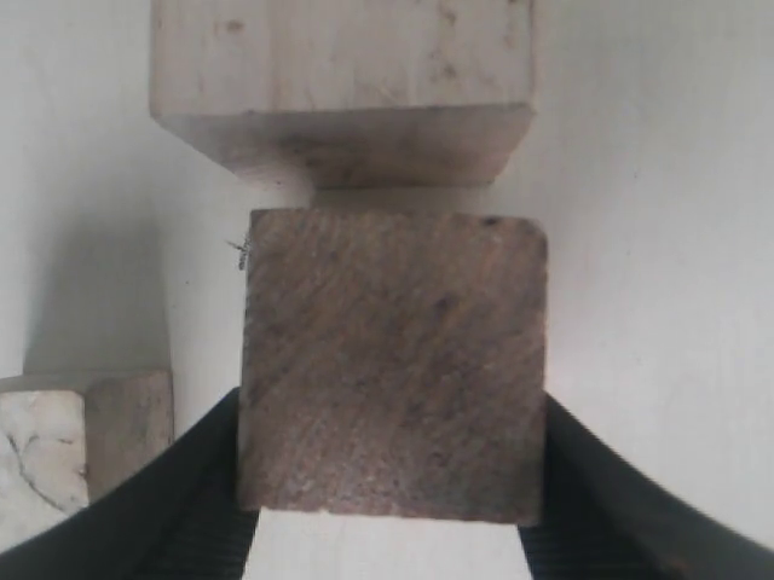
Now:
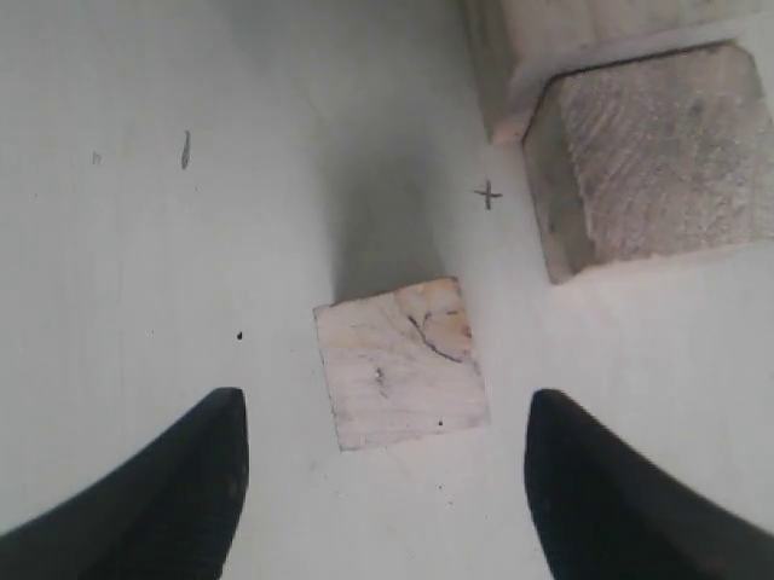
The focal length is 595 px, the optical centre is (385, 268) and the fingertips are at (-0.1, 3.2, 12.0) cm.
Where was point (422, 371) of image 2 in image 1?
[12, 514]
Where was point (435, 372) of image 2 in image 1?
[29, 519]
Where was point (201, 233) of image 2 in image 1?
out of view
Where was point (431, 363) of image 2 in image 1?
[25, 504]
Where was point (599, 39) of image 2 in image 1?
[276, 106]
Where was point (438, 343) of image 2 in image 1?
[39, 479]
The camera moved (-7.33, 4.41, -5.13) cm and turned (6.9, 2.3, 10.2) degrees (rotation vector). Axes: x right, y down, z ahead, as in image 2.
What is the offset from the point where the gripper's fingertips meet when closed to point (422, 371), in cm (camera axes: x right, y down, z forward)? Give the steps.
Same point in image 1: (12, 514)
Lens distortion: small
Corrected for the turn = (12, 514) rotated by (-6.9, -2.3, -10.2) degrees = (12, 683)
Shift in x = 12 - 422 = -410 px
Pixels from centre = 12 - 385 = -373 px
Depth = (focal length * move right - pixels from centre * move ahead) / shift = (595 * (-7.33) - (-373) * (-5.13)) / (-410) = (-4361.35 - 1913.49) / (-410) = -6274.84 / (-410) = 15.3 cm
Right of the camera = (x - centre x) * depth / focal length = (422 - 385) * 15.3 / 595 = 1.0 cm
Down from the camera = (y - centre y) * depth / focal length = (371 - 268) * 15.3 / 595 = 2.6 cm
From the fingertips = (right, down, depth) - fingertips = (1.0, 2.6, 15.3) - (-0.1, 3.2, 12.0) = (1.1, -0.6, 3.3) cm
Between the fingers? no
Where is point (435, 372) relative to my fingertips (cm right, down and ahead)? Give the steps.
Same point in image 1: (29, 519)
Lens distortion: small
Corrected for the turn = (29, 519) rotated by (-6.9, -2.3, -10.2) degrees = (32, 685)
Shift in x = 32 - 435 = -403 px
Pixels from centre = 32 - 385 = -353 px
Depth = (focal length * move right - pixels from centre * move ahead) / shift = (595 * (-7.33) - (-353) * (-5.13)) / (-403) = (-4361.35 - 1810.89) / (-403) = -6172.24 / (-403) = 15.3 cm
Right of the camera = (x - centre x) * depth / focal length = (435 - 385) * 15.3 / 595 = 1.3 cm
Down from the camera = (y - centre y) * depth / focal length = (372 - 268) * 15.3 / 595 = 2.7 cm
From the fingertips = (right, down, depth) - fingertips = (1.3, 2.7, 15.3) - (-0.1, 3.2, 12.0) = (1.4, -0.5, 3.3) cm
Between the fingers? no
